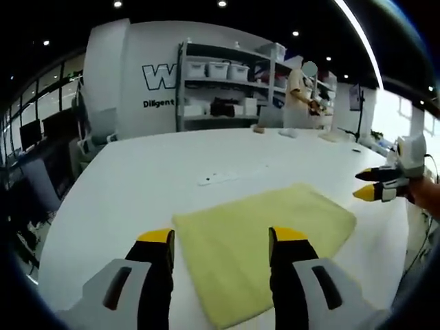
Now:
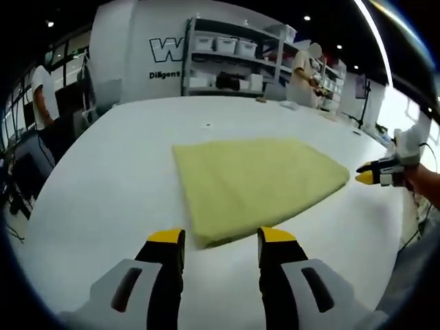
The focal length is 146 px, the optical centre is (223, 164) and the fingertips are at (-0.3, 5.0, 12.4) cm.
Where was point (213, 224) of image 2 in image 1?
[224, 311]
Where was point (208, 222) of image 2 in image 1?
[219, 309]
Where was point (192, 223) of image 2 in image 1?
[205, 310]
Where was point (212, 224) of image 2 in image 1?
[223, 311]
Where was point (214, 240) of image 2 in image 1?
[226, 324]
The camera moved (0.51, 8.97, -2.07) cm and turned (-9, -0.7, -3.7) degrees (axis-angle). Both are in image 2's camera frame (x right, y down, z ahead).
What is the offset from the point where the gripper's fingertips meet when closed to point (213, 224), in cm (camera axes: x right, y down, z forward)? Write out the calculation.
Match in image 1: (224, 311)
Lens distortion: too large to triangulate
Depth by eye ≈ 15.6 cm
Right of the camera ≈ -1.1 cm
Down from the camera ≈ 6.8 cm
From the fingertips = (right, down, depth) - fingertips = (-1.1, 6.8, 15.6) - (-0.3, 5.0, 12.4) = (-0.8, 1.8, 3.2) cm
Between the fingers? no
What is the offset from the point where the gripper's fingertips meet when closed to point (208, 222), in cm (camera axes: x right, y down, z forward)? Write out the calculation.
Match in image 1: (219, 309)
Lens distortion: too large to triangulate
Depth by eye ≈ 15.7 cm
Right of the camera ≈ -1.7 cm
Down from the camera ≈ 6.6 cm
From the fingertips = (right, down, depth) - fingertips = (-1.7, 6.6, 15.7) - (-0.3, 5.0, 12.4) = (-1.4, 1.6, 3.3) cm
Between the fingers? no
